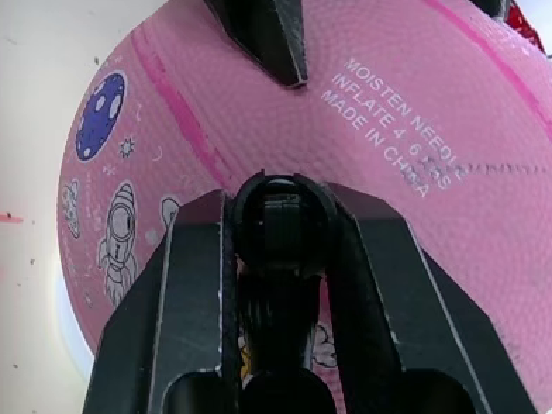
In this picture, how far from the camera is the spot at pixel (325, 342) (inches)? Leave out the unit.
4.3
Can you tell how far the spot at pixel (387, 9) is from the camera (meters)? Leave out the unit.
0.124
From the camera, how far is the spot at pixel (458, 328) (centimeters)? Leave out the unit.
6.7
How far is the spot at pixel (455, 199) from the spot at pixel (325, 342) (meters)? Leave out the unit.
0.037
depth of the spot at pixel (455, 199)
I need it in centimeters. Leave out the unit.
10.8
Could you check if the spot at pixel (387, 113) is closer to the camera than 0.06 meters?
No
